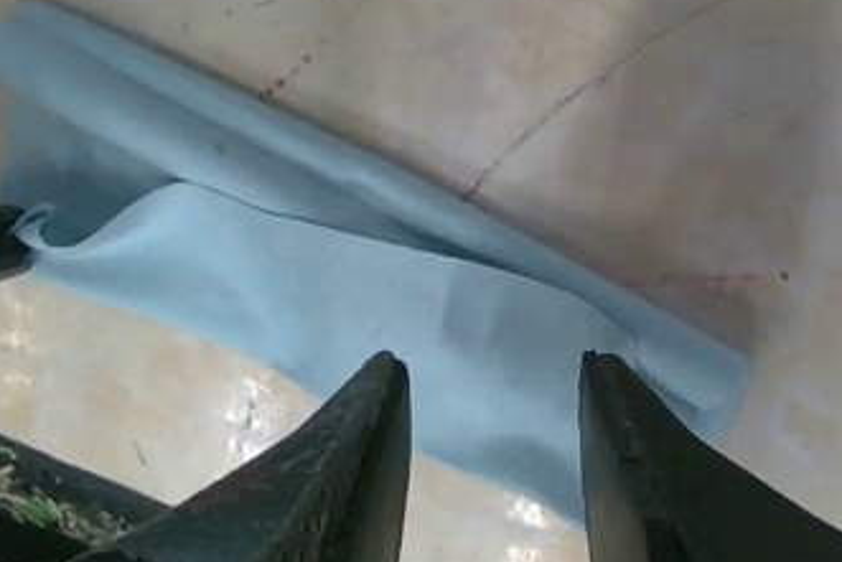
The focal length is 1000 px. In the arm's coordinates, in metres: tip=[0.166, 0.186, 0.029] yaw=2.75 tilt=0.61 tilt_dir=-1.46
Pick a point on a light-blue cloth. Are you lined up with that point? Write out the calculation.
Light-blue cloth: at (199, 212)
Going straight down, the gripper lands at: (532, 324)
Error right in the picture ≈ -0.061 m
Error up in the picture ≈ 0.013 m
Picture right, in the arm's axes = (cos(yaw), sin(yaw)) = (cos(2.75), sin(2.75)) = (-0.924, 0.382)
Picture up, in the arm's axes = (-sin(yaw), cos(yaw)) = (-0.382, -0.924)
Move = error right × picture right + error up × picture up = -0.061 × (-0.924, 0.382) + 0.013 × (-0.382, -0.924) = (0.051, -0.035) m
Target = tip + move = (0.166, 0.186) + (0.051, -0.035) = (0.217, 0.151) m
Distance to move = √(0.051² + (-0.035)²) = 0.062 m
Lined up (within 0.02 m)? 0.062 ≥ 0.02, so no
